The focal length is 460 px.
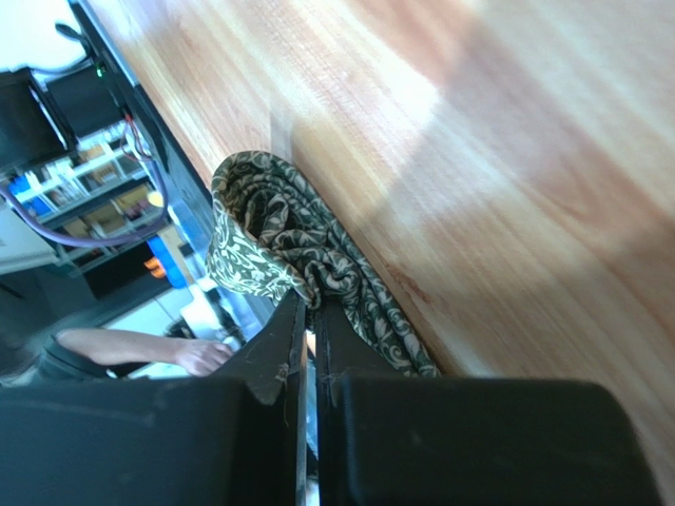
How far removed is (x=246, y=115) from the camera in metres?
0.162

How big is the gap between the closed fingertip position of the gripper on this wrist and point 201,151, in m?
0.176

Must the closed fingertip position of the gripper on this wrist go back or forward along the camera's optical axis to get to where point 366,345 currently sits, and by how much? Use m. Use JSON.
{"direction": "back", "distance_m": 0.051}

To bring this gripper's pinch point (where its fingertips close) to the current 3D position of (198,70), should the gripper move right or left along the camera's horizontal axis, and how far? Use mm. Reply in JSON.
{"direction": "left", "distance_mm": 51}

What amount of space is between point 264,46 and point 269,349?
3.09 inches

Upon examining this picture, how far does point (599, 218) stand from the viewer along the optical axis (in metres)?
0.058

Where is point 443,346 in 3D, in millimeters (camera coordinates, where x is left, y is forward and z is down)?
(-27, 117, 24)

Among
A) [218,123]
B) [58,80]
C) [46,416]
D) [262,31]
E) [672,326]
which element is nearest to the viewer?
[46,416]

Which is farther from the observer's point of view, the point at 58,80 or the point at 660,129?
the point at 58,80

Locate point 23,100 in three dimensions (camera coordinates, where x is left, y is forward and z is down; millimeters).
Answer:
(289, 400, -140)

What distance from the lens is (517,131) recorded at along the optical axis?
2.42 inches

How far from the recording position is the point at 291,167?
0.143 meters

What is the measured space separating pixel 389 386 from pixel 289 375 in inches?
1.92

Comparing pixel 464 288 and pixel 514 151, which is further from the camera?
pixel 464 288

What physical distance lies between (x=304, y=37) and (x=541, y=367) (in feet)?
0.269

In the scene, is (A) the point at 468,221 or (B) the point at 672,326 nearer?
(B) the point at 672,326

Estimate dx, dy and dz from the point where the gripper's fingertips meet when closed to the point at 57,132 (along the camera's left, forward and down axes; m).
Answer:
(0.267, 0.279, -0.135)

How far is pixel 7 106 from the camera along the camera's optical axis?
1.279ft

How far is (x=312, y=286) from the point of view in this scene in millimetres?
130

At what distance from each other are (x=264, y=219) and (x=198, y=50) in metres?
0.081

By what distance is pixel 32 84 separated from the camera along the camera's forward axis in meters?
0.414

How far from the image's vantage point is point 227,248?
139mm

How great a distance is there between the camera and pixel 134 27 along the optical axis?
26.8cm

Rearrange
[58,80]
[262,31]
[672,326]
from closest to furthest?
1. [672,326]
2. [262,31]
3. [58,80]

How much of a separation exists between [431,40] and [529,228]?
31 mm

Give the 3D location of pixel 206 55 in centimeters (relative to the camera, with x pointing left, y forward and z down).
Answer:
(4.9, 16.7, -7.4)

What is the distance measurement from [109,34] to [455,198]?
1.369 ft
